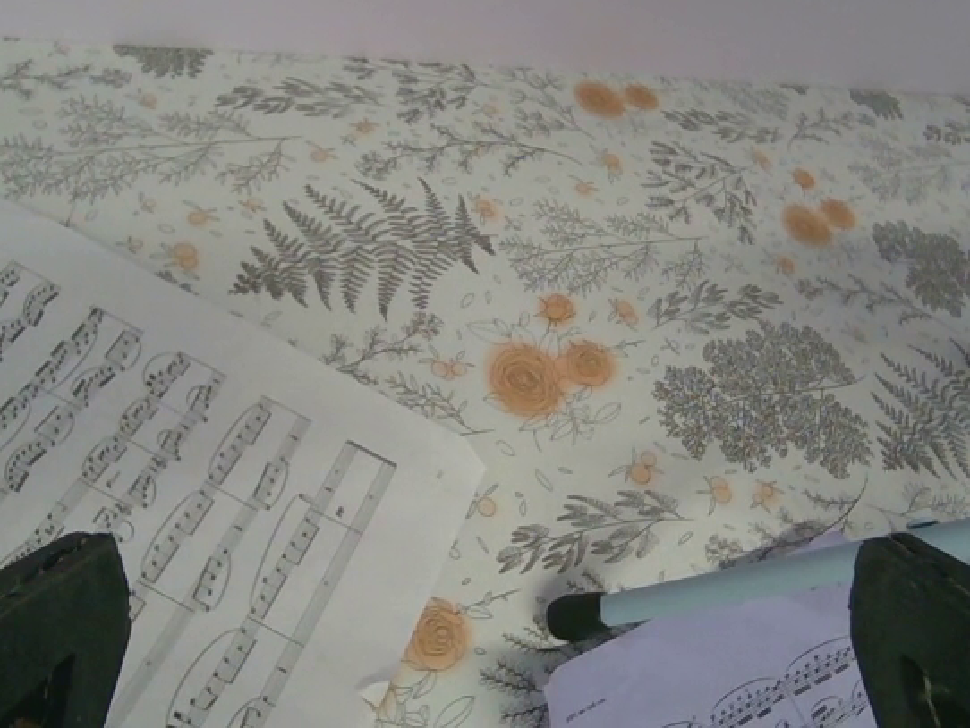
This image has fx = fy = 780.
Query: left or right of the gripper, the sheet at (17, 397)?
Result: Left
Query: how far do I still have to push forward to be even with the sheet at (17, 397)
Result: 0.216 metres
